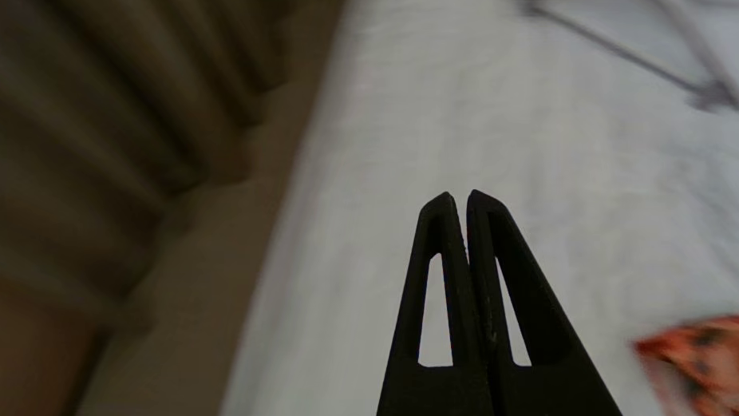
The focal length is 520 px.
Input: From the camera, how far is the surface at <274, 175>? [centimetres]
Output: Around 163 cm.
Input: In this picture, how far from the camera is the surface at <248, 279>? [centimetres]
Output: Around 145 cm.
Input: depth from camera for the surface at <215, 218>
[centimetres]
Output: Around 158 cm.
Input: I'd like the distance from the camera to the surface at <637, 377>. [centimetres]
Output: Around 58 cm.
